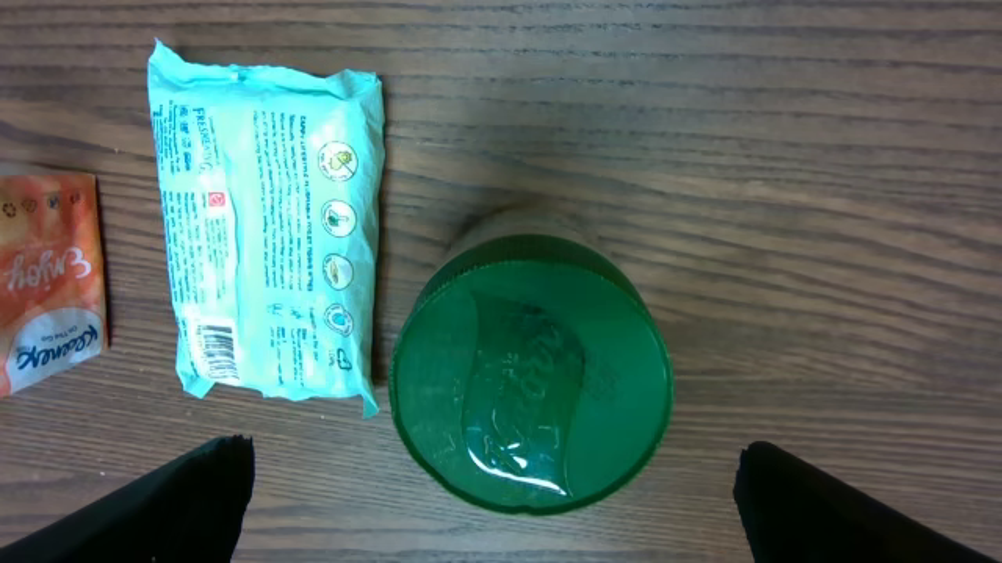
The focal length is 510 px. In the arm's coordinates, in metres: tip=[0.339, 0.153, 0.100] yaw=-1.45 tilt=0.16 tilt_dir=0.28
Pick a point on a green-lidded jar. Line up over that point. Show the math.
Green-lidded jar: pixel (529, 369)
Where the gripper would land: (497, 424)
Error right in the picture ~ 0.007 m
Error up in the picture ~ 0.013 m
Picture right, in the arm's axes = (cos(yaw), sin(yaw)) = (cos(-1.45), sin(-1.45)) = (0.121, -0.993)
Picture up, in the arm's axes = (-sin(yaw), cos(yaw)) = (0.993, 0.121)
Move = error right * picture right + error up * picture up = 0.007 * (0.121, -0.993) + 0.013 * (0.993, 0.121) = (0.014, -0.005) m
Target = tip + move = (0.339, 0.153) + (0.014, -0.005) = (0.353, 0.148) m
Distance to move = sqrt(0.014**2 + (-0.005)**2) = 0.015 m
Lined up to begin with (within 0.02 m)? 0.015 < 0.02, so yes
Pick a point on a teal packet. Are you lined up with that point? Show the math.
Teal packet: pixel (266, 130)
Where the gripper would land: (497, 424)
Error right in the picture ~ -0.076 m
Error up in the picture ~ 0.062 m
Picture right, in the arm's axes = (cos(yaw), sin(yaw)) = (cos(-1.45), sin(-1.45)) = (0.121, -0.993)
Picture up, in the arm's axes = (-sin(yaw), cos(yaw)) = (0.993, 0.121)
Move = error right * picture right + error up * picture up = -0.076 * (0.121, -0.993) + 0.062 * (0.993, 0.121) = (0.052, 0.083) m
Target = tip + move = (0.339, 0.153) + (0.052, 0.083) = (0.391, 0.236) m
Distance to move = sqrt(0.052**2 + 0.083**2) = 0.098 m
Lined up (within 0.02 m)? 0.098 >= 0.02, so no
